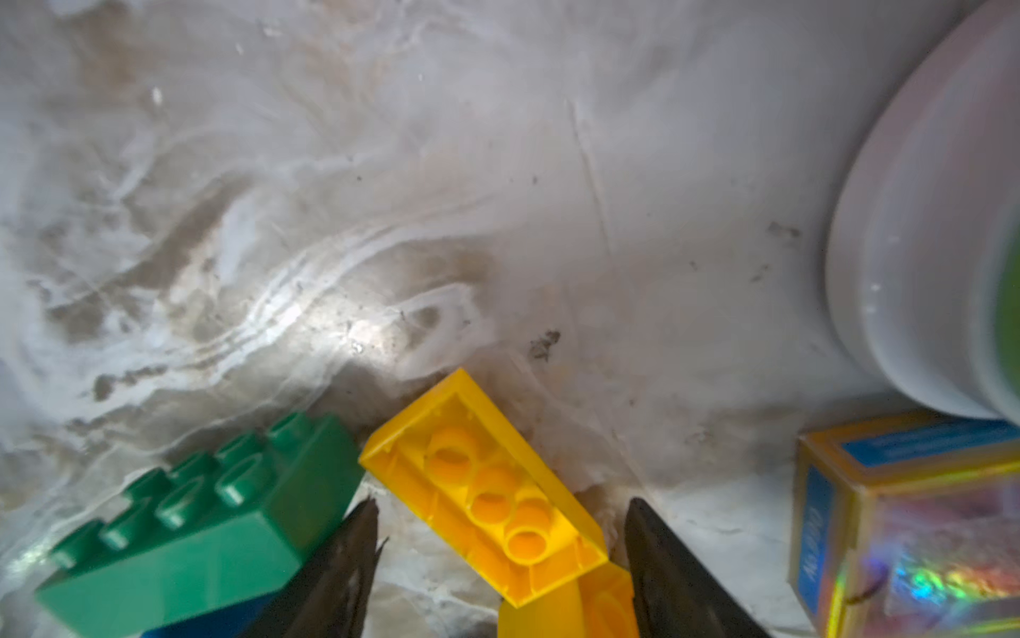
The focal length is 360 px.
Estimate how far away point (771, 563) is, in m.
0.12
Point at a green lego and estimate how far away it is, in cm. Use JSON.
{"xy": [210, 519], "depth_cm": 7.3}
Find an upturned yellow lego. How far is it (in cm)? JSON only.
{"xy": [485, 485], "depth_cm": 9.1}
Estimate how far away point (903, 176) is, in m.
0.07
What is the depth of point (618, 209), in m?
0.08
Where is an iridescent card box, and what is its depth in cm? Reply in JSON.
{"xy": [910, 530], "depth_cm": 8.4}
